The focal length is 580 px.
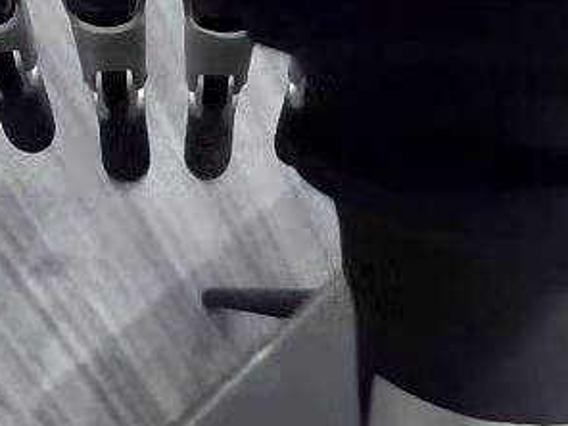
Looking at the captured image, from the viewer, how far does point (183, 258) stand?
69.7cm

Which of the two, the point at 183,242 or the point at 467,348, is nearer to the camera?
the point at 467,348

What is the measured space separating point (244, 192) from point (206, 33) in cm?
60.9

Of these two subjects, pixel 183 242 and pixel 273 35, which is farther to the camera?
pixel 183 242

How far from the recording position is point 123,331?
65.1cm

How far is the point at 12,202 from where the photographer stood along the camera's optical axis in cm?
57.2

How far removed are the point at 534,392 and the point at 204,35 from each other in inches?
4.36

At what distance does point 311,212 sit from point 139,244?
0.264 metres

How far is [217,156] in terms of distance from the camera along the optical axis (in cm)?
18.2

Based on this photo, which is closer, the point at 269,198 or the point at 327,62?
the point at 327,62

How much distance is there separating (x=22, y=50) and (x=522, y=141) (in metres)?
0.112

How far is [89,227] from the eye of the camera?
0.623 meters

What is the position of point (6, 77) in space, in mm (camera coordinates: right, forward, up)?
(-66, 133, 32)

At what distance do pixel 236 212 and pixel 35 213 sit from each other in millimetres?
253

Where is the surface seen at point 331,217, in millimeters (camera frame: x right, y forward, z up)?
(64, 839, -6)

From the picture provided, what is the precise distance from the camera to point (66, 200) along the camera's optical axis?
0.607 m

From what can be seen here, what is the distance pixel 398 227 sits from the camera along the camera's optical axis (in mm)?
56

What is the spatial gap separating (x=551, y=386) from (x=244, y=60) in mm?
114

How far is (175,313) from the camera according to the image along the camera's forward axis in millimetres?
693

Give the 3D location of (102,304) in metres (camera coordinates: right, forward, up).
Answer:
(-0.208, 0.634, -0.103)

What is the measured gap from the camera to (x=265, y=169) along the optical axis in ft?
2.512
